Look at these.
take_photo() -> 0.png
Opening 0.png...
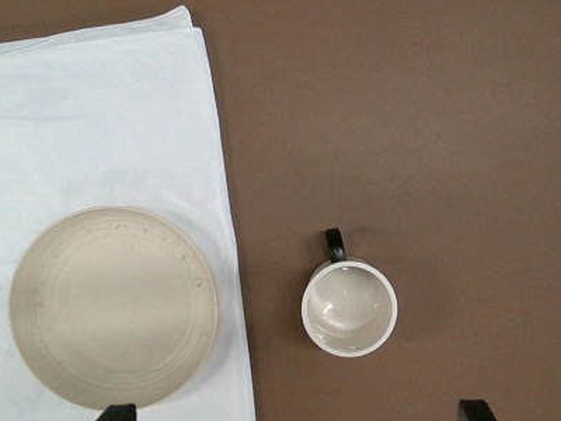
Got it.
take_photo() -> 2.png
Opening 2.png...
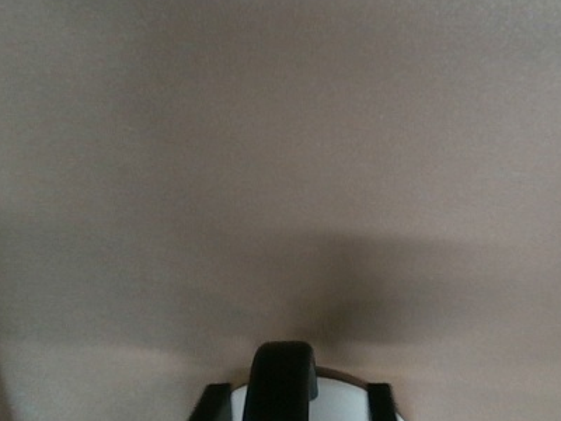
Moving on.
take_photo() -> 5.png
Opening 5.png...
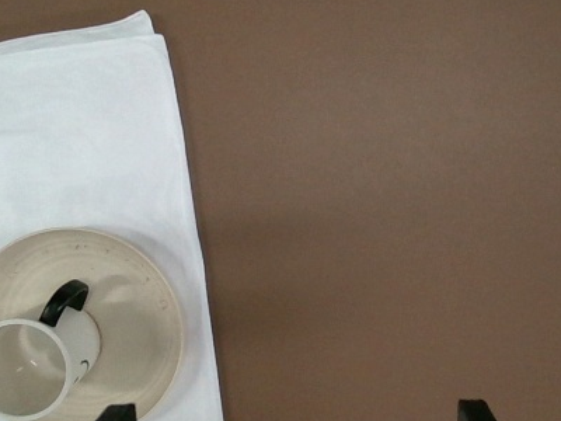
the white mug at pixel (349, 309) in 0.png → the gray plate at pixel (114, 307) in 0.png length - 26.3 centimeters
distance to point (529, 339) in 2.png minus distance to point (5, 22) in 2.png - 3.3 centimeters
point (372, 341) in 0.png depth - 54.1 centimeters
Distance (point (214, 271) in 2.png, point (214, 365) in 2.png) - 4.1 centimeters
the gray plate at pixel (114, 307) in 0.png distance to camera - 62.4 centimeters
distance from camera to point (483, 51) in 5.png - 56.5 centimeters
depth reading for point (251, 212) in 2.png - 16.4 centimeters
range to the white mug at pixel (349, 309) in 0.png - 60.8 centimeters
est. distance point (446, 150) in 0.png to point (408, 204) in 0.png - 7.4 centimeters
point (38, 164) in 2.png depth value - 16.3 centimeters
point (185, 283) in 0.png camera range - 61.8 centimeters
